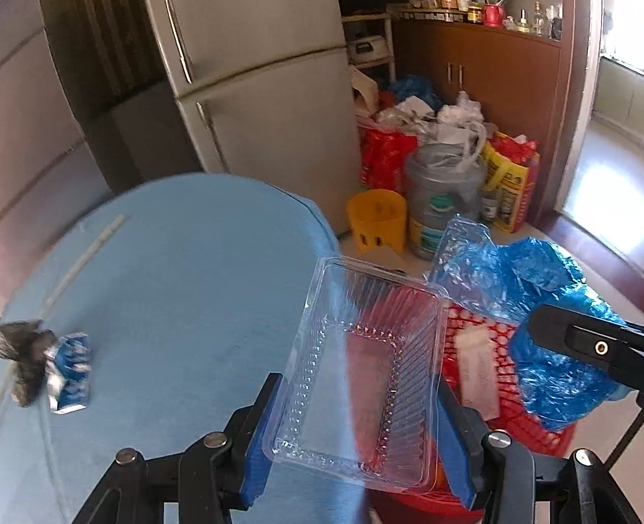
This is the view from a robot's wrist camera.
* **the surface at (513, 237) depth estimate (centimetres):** 105.1
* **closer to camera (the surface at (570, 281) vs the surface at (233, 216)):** surface at (570, 281)
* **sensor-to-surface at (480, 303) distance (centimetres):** 15.7
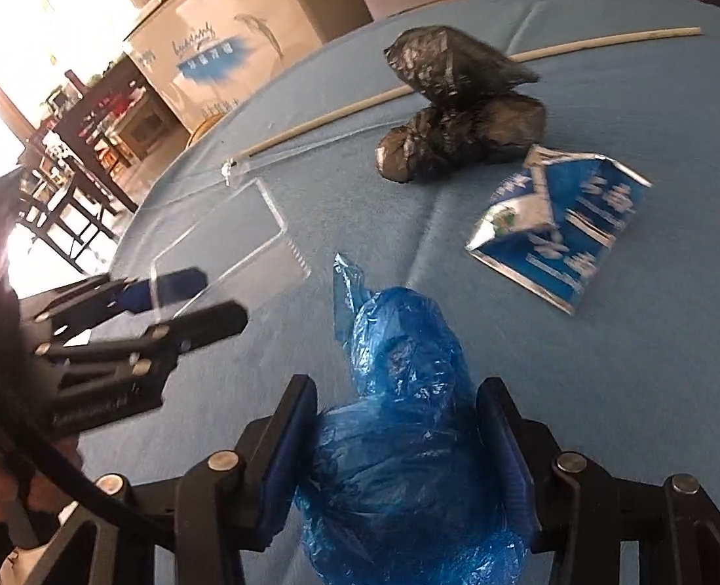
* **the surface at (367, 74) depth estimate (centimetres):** 41.9
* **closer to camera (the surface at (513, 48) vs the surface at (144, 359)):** surface at (144, 359)
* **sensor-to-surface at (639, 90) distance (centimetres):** 22.9
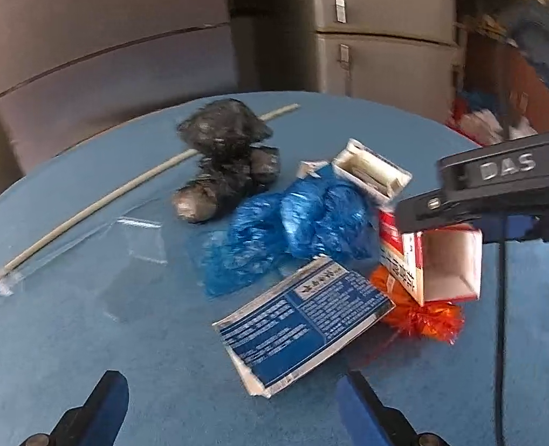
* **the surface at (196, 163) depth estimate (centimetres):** 41.8
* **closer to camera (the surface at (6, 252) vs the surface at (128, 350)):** surface at (128, 350)
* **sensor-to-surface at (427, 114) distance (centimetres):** 99.3
